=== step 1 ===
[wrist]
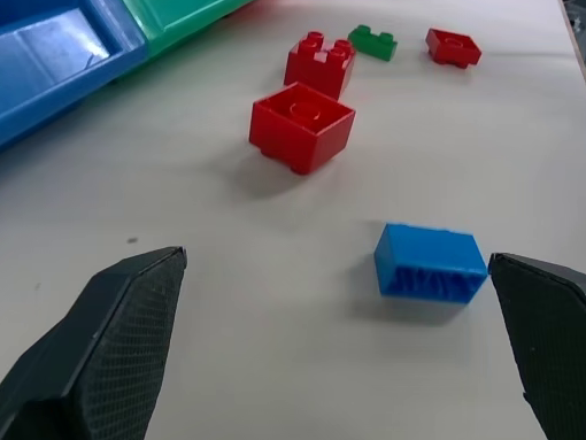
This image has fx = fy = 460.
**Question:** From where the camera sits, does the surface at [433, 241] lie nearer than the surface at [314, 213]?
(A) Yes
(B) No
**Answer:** (A) Yes

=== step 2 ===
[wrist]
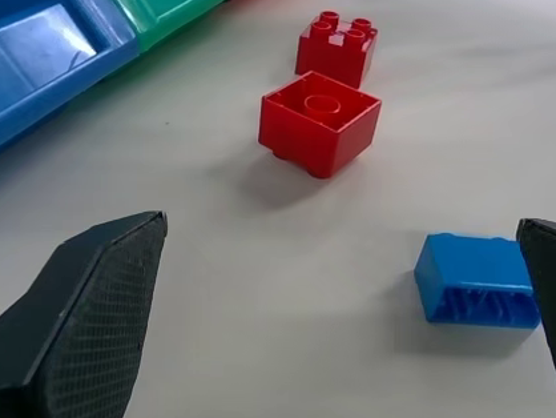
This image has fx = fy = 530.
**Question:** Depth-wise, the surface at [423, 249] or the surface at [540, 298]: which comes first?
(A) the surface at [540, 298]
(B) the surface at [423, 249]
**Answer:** (A) the surface at [540, 298]

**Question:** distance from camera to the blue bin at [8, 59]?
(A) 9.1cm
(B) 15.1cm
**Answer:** (B) 15.1cm

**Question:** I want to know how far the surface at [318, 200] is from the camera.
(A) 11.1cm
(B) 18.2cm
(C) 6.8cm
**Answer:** (B) 18.2cm

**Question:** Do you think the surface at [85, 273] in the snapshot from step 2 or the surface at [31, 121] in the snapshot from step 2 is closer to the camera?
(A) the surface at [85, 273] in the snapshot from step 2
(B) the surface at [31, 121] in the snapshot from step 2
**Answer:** (A) the surface at [85, 273] in the snapshot from step 2

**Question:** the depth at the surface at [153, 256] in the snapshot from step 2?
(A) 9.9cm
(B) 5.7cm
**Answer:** (A) 9.9cm

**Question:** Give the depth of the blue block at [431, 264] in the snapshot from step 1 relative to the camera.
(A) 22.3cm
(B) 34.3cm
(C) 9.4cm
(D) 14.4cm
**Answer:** (D) 14.4cm

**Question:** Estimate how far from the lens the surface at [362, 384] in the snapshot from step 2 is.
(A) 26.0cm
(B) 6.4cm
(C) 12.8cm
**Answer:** (C) 12.8cm

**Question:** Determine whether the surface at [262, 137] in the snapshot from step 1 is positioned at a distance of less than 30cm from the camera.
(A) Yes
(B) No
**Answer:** (A) Yes

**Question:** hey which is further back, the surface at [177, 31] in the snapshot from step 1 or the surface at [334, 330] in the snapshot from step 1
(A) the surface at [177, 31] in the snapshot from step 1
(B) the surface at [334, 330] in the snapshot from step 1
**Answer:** (A) the surface at [177, 31] in the snapshot from step 1

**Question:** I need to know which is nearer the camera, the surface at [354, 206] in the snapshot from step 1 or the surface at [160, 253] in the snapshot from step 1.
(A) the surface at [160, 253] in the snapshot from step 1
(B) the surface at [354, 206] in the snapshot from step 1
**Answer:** (A) the surface at [160, 253] in the snapshot from step 1

